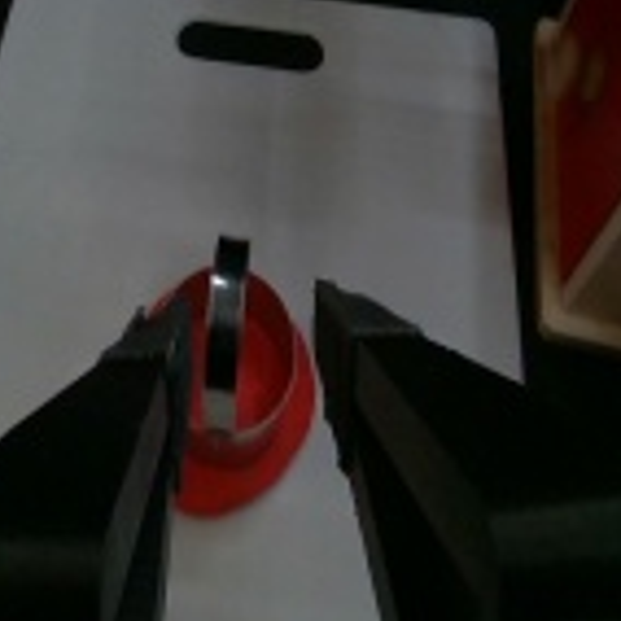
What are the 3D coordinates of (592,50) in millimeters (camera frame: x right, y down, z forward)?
(131, -92, 335)

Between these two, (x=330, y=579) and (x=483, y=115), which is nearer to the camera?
(x=330, y=579)

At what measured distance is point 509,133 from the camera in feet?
1.213

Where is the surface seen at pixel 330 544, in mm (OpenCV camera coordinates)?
(7, 70, 286)

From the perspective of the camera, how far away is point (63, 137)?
336 mm

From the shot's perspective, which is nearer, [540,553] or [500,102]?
[540,553]

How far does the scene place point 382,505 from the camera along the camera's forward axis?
120 mm

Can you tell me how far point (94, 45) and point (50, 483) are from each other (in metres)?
0.320

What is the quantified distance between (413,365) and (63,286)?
240 millimetres

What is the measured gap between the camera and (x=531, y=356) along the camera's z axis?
0.328 meters

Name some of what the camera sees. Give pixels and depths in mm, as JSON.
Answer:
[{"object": "board", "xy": [98, 207], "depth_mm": 325}]

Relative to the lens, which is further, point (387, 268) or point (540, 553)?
point (387, 268)

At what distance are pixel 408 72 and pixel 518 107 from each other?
0.059 meters

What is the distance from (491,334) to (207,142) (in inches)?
6.05

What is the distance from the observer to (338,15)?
385 mm

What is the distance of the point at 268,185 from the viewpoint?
0.341 meters

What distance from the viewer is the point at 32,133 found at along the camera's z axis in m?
0.335

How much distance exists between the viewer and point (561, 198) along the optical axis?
344 millimetres
